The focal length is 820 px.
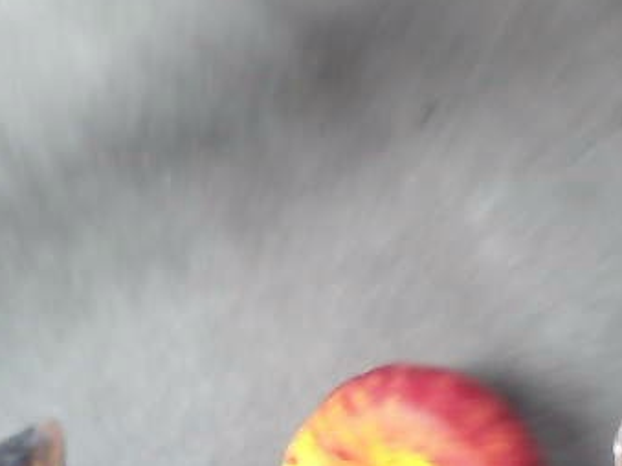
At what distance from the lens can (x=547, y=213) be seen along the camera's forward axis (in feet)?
0.918

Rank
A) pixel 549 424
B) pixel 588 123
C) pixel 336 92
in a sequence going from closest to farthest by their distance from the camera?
pixel 549 424, pixel 588 123, pixel 336 92

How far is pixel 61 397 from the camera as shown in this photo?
29.0cm

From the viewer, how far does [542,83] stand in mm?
299

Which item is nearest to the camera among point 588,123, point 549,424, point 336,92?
point 549,424

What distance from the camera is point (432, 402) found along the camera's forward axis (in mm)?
202

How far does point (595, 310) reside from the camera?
264 millimetres

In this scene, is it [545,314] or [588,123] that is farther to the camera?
[588,123]

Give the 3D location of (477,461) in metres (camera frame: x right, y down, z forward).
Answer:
(0.040, 0.055, 0.194)

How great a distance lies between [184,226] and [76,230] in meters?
0.042

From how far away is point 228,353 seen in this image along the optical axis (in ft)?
0.930

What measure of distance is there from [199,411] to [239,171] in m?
0.090

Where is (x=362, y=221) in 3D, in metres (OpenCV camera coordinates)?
(0.018, -0.004, 0.292)

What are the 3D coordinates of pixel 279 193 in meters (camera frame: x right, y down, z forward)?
(-0.011, -0.014, 0.303)

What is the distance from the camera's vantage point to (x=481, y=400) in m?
0.204

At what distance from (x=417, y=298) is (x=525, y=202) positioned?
5.0cm

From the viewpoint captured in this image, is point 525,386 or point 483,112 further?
point 483,112

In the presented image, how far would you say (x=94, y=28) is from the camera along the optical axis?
34.8 cm

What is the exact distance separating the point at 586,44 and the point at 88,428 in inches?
8.75

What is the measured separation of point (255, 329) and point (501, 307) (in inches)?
3.30

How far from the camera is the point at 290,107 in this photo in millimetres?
316

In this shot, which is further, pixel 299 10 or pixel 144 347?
pixel 299 10
